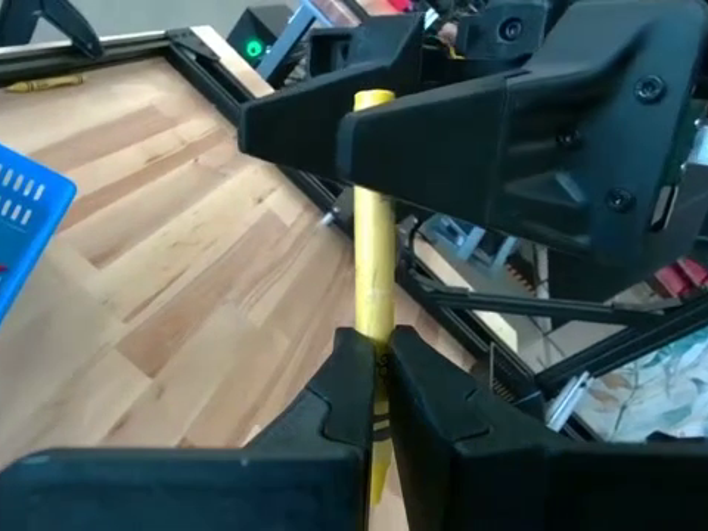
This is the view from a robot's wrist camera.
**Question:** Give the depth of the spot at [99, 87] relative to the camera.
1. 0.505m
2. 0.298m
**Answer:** 1

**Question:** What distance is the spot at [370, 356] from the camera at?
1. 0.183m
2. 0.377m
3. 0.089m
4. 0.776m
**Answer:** 3

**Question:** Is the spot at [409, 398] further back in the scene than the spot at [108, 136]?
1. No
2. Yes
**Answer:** 1

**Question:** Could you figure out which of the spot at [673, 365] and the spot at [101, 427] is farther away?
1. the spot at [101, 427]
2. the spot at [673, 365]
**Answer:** 2

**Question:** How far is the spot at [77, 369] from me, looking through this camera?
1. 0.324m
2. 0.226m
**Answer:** 1

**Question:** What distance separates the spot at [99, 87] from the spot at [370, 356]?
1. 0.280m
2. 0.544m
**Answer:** 2

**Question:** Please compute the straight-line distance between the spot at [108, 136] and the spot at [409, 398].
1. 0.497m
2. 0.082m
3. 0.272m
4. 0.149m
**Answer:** 1

